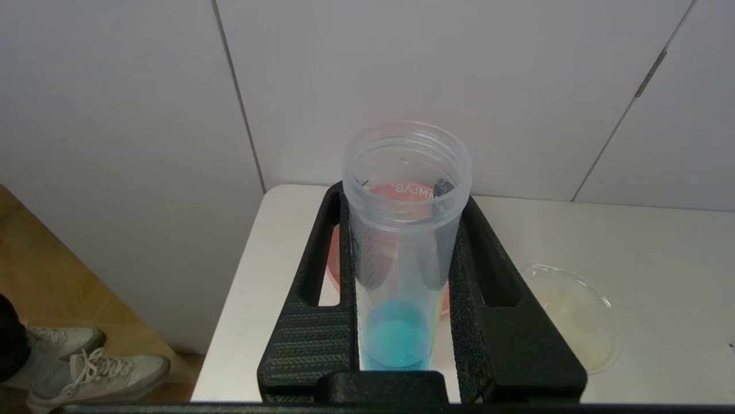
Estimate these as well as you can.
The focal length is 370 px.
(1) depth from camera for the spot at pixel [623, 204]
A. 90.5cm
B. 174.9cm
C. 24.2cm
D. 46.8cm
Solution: D.
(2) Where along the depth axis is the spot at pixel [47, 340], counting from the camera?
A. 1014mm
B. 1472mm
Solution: A.
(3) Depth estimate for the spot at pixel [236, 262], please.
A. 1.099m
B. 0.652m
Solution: B.
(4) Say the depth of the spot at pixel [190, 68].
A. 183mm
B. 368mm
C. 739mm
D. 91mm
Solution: B.
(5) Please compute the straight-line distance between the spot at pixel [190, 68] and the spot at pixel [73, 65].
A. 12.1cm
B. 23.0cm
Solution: A.
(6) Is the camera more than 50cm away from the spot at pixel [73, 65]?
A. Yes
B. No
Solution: B.
